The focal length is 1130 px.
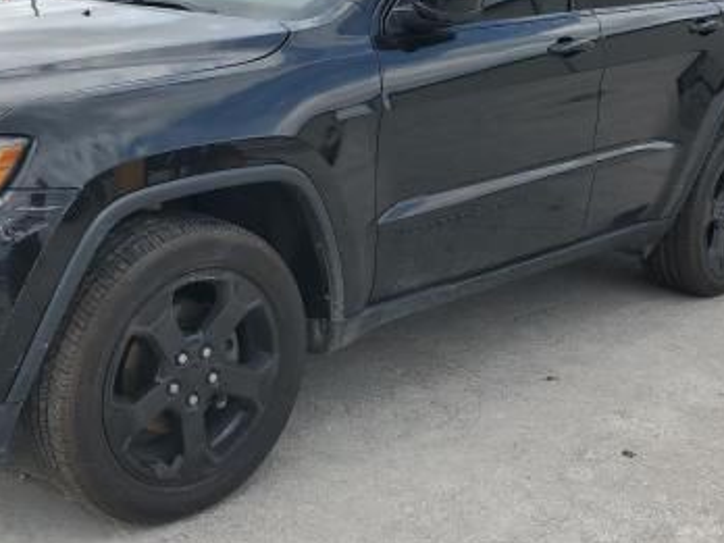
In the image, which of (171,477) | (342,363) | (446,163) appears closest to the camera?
(171,477)

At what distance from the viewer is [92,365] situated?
2674 millimetres

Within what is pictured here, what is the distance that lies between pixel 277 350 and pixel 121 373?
0.46 meters

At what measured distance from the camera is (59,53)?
9.20 feet

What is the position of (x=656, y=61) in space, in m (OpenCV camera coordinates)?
(1.11, -0.80, 4.37)

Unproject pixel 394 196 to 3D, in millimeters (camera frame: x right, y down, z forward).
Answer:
(94, -222, 3344)

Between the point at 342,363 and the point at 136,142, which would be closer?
the point at 136,142

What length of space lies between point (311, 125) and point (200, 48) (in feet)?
1.19

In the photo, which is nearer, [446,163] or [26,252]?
[26,252]

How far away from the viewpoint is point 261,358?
310 cm

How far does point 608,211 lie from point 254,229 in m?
1.64

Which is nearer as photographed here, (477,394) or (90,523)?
(90,523)

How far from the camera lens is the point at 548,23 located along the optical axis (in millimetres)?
3881

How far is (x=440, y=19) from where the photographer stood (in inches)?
130

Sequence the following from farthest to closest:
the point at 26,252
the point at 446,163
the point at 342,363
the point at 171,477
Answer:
the point at 342,363, the point at 446,163, the point at 171,477, the point at 26,252

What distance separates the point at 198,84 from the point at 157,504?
3.59ft

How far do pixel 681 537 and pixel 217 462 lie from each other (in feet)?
4.05

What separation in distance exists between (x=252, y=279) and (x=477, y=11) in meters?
1.10

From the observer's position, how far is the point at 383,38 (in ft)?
10.7

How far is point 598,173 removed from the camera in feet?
13.7

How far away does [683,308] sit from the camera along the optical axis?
195 inches

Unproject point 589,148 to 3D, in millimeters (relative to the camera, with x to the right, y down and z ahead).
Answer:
(810, -442, 4111)

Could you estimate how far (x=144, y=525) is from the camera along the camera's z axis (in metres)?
2.97
